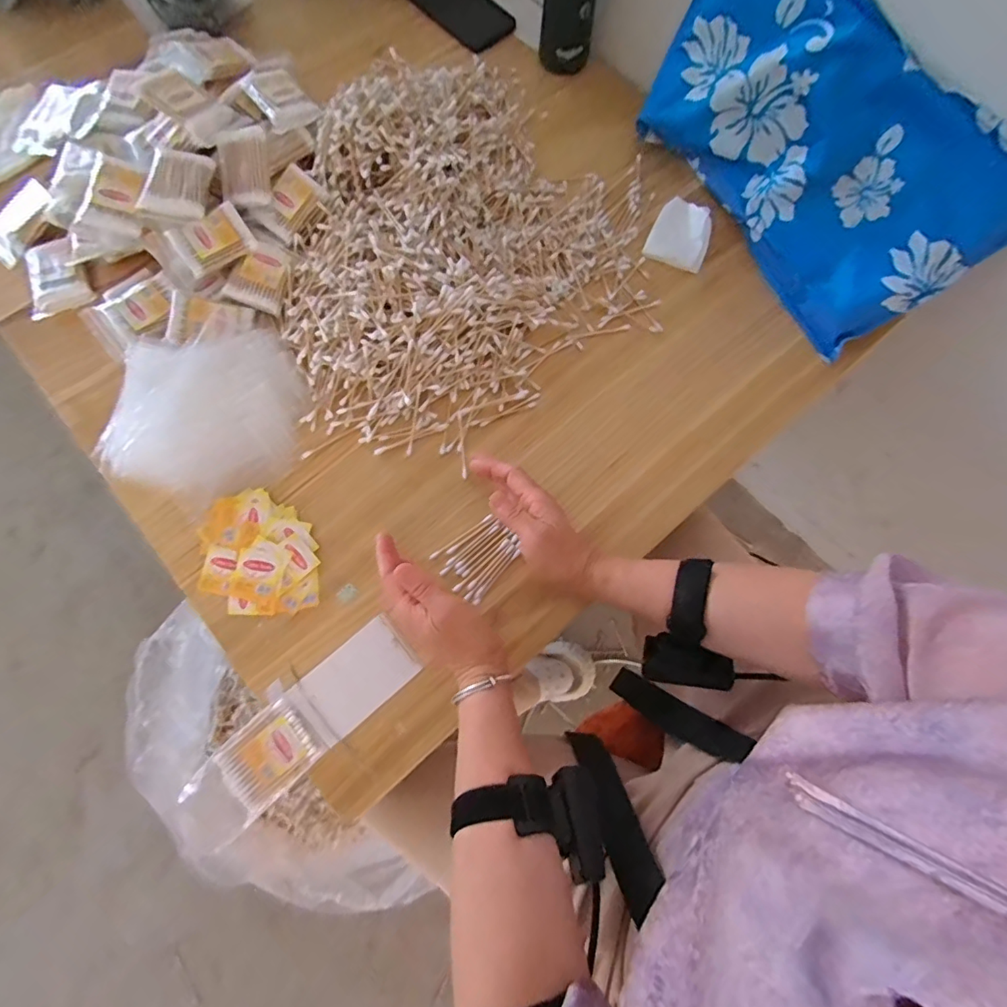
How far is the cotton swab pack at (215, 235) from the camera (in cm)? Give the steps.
Opposite edges: (176, 254), (242, 217)
True size ≈ 7.9 cm
Size in the image = √((242 − 176)² + (254 − 217)²) = 76 px
Focal length ≈ 500 px
Distance from the camera = focal length × true size / size in the image = 500 × 7.9 / 76 = 52.0 cm
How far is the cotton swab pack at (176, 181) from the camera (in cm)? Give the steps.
Opposite edges: (186, 152), (169, 221)
True size ≈ 7.4 cm
Size in the image = √((186 − 169)² + (221 − 152)²) = 71 px
Distance from the camera = focal length × true size / size in the image = 500 × 7.4 / 71 = 52.1 cm
